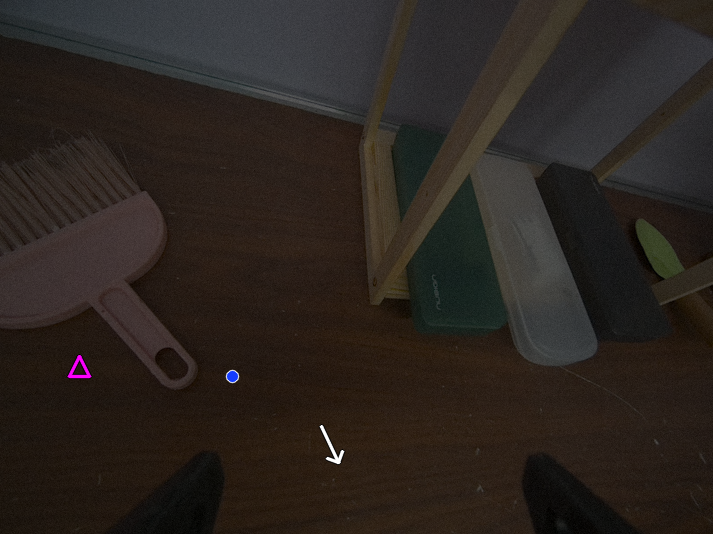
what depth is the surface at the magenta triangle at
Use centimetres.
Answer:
19.2 centimetres.
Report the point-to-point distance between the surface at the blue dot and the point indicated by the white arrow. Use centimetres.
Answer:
9.1 centimetres.
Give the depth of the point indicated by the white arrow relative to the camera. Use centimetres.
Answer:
19.8 centimetres.
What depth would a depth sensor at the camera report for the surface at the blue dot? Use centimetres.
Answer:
20.9 centimetres.
